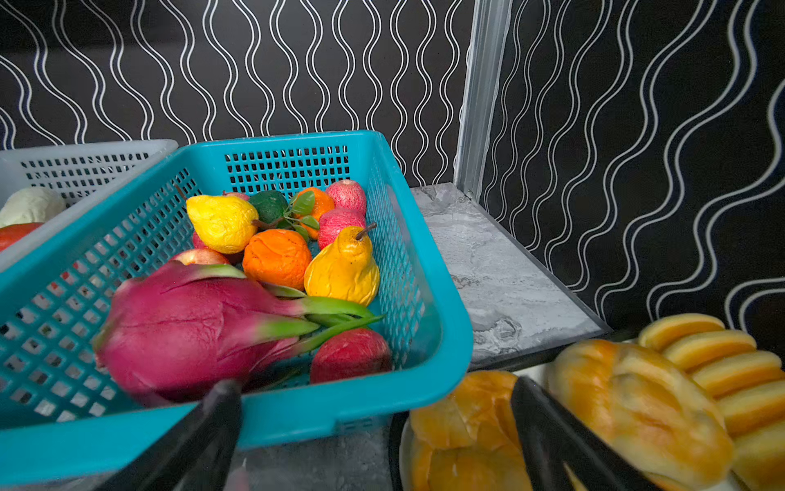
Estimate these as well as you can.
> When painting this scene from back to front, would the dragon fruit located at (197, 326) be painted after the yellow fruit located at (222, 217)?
Yes.
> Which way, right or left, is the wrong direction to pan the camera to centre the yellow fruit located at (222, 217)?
Right.
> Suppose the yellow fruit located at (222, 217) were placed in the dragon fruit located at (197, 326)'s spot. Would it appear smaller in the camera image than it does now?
No.
